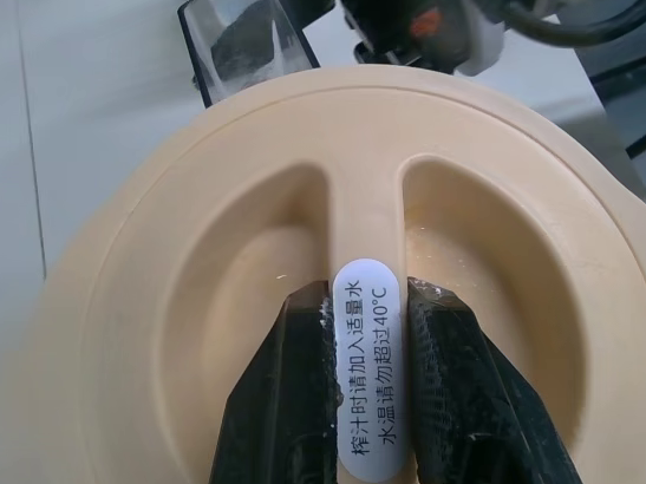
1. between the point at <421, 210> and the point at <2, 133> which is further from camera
the point at <2, 133>
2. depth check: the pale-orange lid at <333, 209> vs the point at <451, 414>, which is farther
the pale-orange lid at <333, 209>
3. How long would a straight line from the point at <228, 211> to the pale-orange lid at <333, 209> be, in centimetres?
2.4 centimetres
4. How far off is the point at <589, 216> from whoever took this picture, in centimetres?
10.5 centimetres
